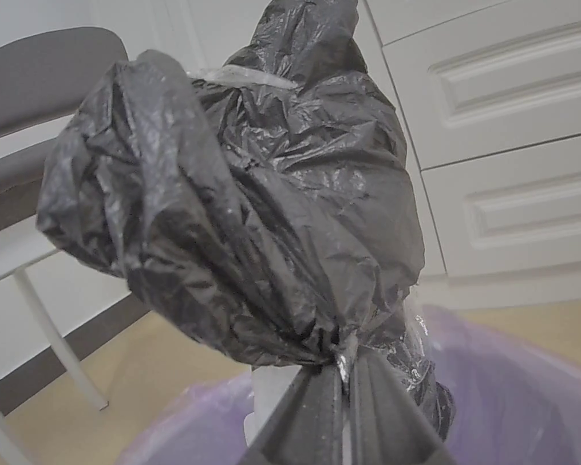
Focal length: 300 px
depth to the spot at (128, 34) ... 63.4 centimetres
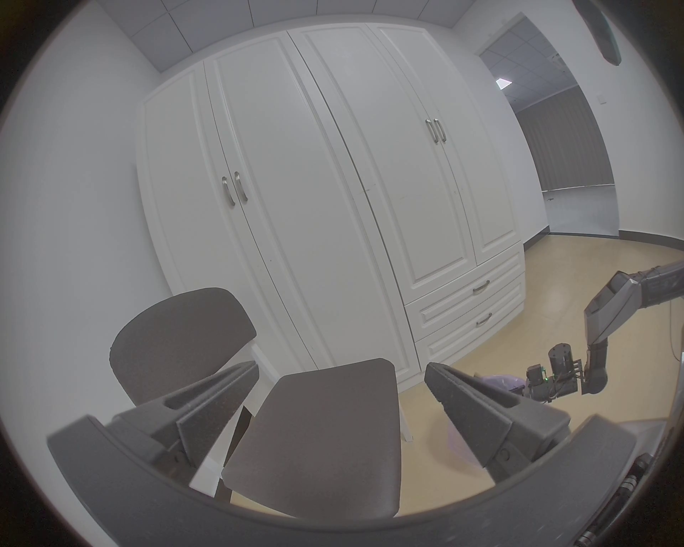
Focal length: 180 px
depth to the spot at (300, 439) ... 29.8 centimetres
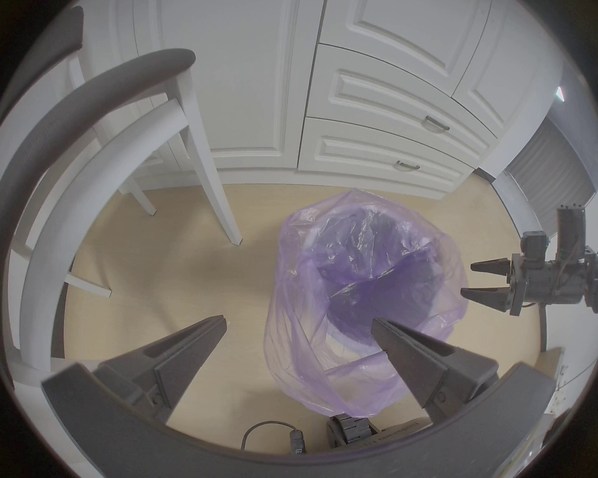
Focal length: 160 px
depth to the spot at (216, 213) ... 32.1 centimetres
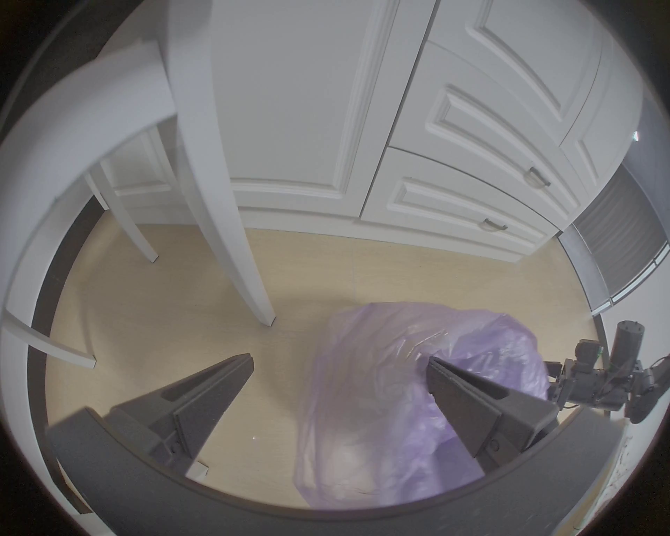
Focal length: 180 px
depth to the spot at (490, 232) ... 44.8 centimetres
